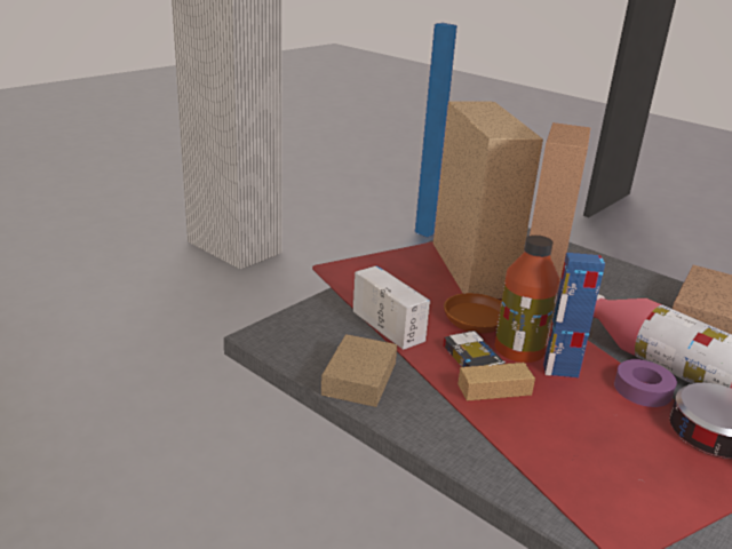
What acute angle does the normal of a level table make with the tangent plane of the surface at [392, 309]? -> ~0°
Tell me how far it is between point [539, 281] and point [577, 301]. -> ~46 mm
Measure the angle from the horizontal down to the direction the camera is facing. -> ~27°
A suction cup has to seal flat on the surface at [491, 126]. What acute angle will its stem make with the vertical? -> ~0°
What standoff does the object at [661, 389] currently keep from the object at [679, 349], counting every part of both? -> ~7 mm
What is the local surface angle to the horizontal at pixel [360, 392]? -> ~90°
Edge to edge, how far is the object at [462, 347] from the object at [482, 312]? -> ~10 mm
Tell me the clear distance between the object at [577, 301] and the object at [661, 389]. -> ~39 mm
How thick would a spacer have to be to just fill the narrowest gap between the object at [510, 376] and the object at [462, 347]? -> ~9 mm
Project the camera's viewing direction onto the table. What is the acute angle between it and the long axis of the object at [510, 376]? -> ~76°
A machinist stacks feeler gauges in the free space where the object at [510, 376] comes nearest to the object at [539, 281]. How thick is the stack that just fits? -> ~35 mm
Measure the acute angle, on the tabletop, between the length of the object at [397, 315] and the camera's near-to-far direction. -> ~38°
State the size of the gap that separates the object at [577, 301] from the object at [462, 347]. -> ~47 mm
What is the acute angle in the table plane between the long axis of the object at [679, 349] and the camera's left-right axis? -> ~48°
